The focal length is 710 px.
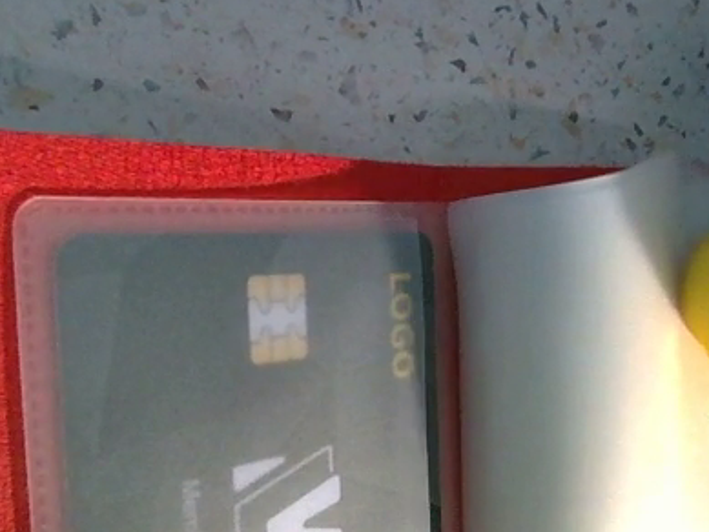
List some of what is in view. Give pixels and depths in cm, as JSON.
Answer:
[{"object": "white leaf", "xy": [582, 458], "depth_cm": 10.2}, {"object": "dark VIP credit card", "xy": [243, 492], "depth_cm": 8.5}]

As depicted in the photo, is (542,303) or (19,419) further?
(542,303)

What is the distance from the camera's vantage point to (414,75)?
0.113m

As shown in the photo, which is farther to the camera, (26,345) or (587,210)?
(587,210)

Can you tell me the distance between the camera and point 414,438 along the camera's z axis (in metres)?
0.100

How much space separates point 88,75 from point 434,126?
0.052 metres

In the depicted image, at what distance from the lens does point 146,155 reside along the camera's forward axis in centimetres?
8.2

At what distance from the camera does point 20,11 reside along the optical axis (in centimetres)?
9.3

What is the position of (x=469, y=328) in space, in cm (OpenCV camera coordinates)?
(1.7, 0.9, 10.4)

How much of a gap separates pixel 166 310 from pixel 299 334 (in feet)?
0.058

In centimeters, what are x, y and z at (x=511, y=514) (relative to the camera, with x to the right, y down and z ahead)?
(2.3, 3.6, 10.1)

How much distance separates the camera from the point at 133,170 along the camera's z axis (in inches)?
3.18

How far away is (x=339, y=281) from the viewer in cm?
9.5

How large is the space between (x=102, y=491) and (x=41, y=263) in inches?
1.02

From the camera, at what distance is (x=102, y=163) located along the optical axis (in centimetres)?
7.9

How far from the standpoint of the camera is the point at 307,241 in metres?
0.092
